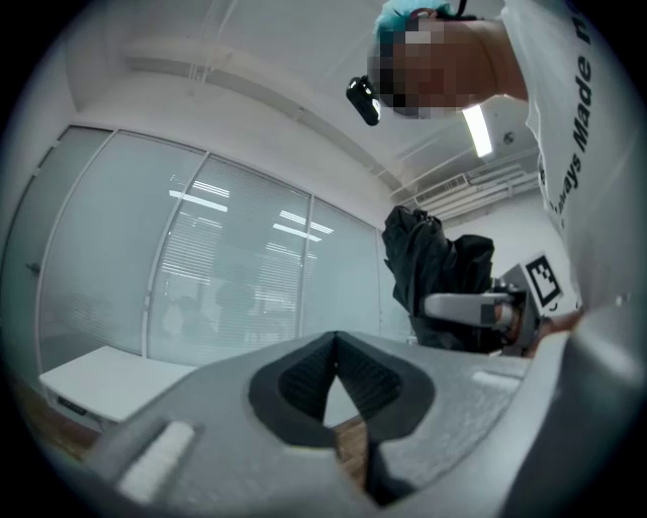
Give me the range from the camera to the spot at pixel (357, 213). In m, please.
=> ~2.32 metres
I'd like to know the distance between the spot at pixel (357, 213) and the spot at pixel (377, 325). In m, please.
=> ~1.75 metres
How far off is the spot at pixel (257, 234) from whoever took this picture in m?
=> ~1.37 metres
